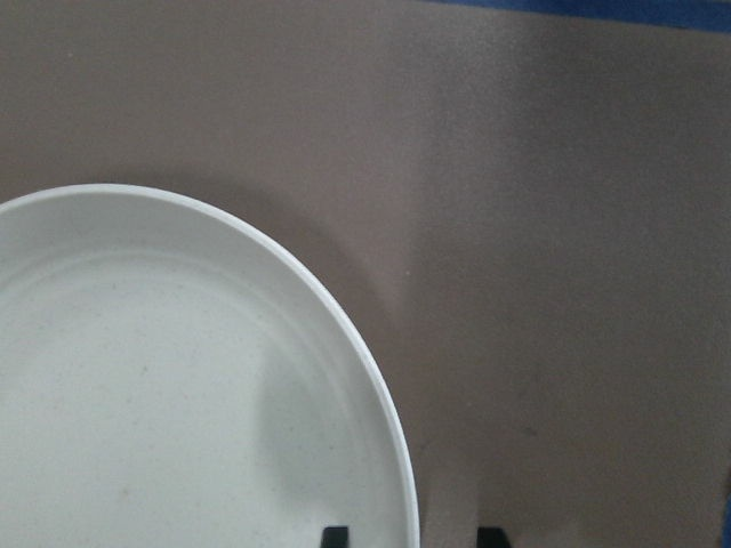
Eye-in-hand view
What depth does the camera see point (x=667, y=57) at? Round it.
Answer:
It's 16 cm away.
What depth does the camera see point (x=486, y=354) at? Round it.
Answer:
It's 17 cm away.
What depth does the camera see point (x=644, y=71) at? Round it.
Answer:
It's 16 cm away.
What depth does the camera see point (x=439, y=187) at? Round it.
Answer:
It's 17 cm away.
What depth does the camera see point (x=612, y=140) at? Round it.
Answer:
It's 16 cm away.
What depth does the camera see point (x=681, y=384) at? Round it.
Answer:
It's 16 cm away.
